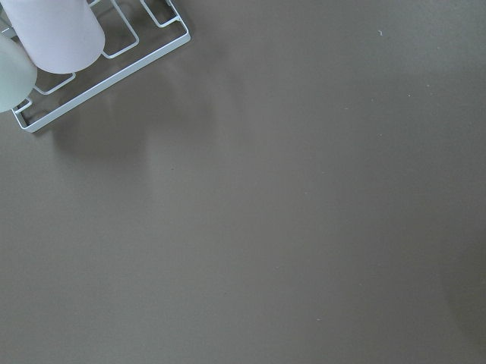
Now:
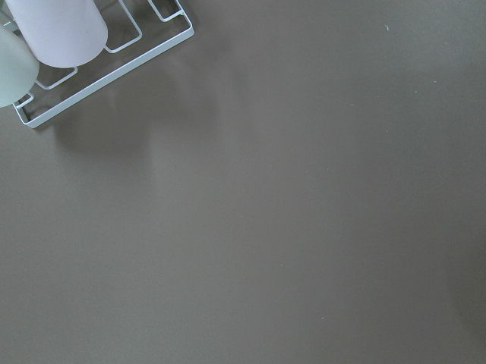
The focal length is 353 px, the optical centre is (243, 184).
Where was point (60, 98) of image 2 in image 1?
[58, 103]
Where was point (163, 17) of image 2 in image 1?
[160, 23]
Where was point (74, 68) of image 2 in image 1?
[72, 74]
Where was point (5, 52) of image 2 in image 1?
[4, 58]
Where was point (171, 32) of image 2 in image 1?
[168, 38]
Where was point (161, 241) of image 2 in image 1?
[158, 244]
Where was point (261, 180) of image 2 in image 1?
[257, 183]
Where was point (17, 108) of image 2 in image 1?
[15, 113]
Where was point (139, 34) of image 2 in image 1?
[136, 40]
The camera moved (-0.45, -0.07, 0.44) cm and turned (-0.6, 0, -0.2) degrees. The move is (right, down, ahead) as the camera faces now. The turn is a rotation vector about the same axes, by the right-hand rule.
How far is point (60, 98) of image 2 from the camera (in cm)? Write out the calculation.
In image 1: (58, 103)
Lens distortion: small
With the camera's turn undone = (58, 103) rotated by (0.6, 0, 0.2) degrees = (58, 98)
Shift in x = 58 - 60 = -2 px, too small to triangulate
Depth by eye ≈ 42.0 cm
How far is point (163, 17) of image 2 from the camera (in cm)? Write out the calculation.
In image 1: (160, 23)
Lens distortion: small
With the camera's turn undone = (160, 23) rotated by (0.6, 0, 0.2) degrees = (160, 18)
Shift in x = 160 - 163 = -3 px, too small to triangulate
Depth by eye ≈ 42.9 cm
